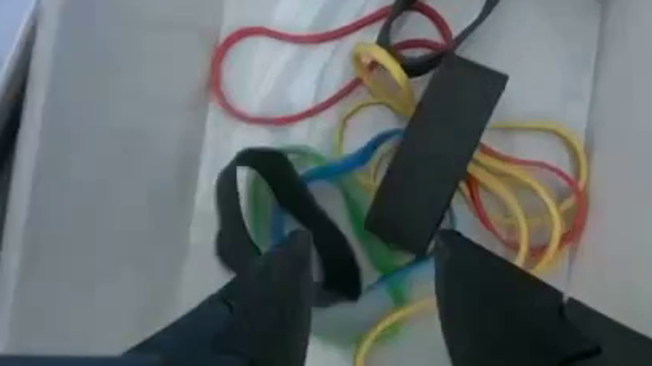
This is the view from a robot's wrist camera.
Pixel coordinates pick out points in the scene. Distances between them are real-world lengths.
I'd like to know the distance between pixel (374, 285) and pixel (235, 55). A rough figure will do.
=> 9 centimetres
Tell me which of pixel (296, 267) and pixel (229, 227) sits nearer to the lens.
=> pixel (296, 267)
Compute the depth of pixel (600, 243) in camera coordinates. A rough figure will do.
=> 15 centimetres
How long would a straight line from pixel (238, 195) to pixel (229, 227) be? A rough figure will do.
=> 1 centimetre
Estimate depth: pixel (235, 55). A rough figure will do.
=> 17 centimetres
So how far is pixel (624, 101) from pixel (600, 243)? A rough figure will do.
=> 4 centimetres
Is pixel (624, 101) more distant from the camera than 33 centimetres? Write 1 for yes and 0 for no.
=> 0
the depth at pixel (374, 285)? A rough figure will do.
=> 16 centimetres
